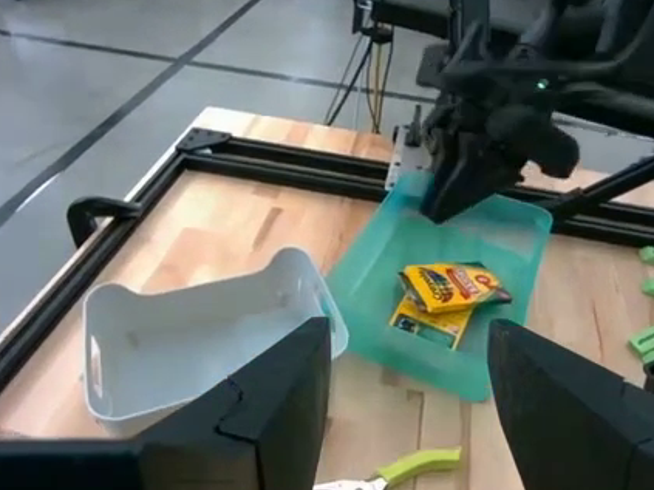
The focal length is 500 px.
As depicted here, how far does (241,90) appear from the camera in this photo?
8.577 feet

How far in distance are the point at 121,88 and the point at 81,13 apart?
1.101 metres

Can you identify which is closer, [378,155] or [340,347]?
[340,347]

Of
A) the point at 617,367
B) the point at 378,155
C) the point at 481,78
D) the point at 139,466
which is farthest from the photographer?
the point at 378,155

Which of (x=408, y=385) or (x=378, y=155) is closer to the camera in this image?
(x=408, y=385)

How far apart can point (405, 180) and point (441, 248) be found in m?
0.101

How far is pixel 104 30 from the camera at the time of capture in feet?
10.042

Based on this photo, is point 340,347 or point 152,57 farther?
point 152,57

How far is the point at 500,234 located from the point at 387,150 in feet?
0.751

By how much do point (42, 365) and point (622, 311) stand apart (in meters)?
0.590

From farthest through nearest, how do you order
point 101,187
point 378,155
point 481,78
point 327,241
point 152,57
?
1. point 152,57
2. point 101,187
3. point 378,155
4. point 327,241
5. point 481,78

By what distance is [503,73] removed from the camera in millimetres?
372

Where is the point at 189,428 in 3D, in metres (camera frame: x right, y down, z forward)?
(-0.017, 0.023, 0.062)

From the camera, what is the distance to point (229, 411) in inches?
2.60

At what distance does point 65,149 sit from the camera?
2.138m

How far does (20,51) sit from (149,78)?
0.746 m

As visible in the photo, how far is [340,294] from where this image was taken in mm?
532

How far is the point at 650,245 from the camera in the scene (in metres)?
0.616

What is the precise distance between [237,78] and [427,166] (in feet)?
7.405

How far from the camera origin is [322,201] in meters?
0.662

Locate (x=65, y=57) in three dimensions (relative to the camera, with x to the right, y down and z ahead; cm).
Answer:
(-138.7, -99.8, 276.8)

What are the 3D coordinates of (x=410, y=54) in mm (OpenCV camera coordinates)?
(537, -1216, 3173)

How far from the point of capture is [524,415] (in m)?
0.085
